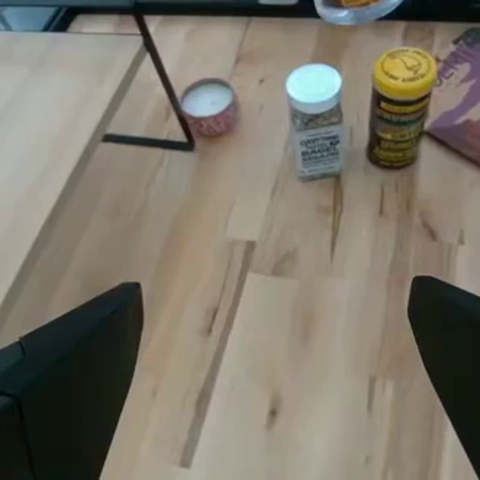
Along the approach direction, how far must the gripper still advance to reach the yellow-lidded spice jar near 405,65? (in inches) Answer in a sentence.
Along where the gripper points, the separation between its tips and the yellow-lidded spice jar near 405,65 is 11.6 inches.
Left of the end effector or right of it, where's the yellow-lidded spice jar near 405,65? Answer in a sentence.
Aligning the TCP with the yellow-lidded spice jar near 405,65 requires a shift to the right.
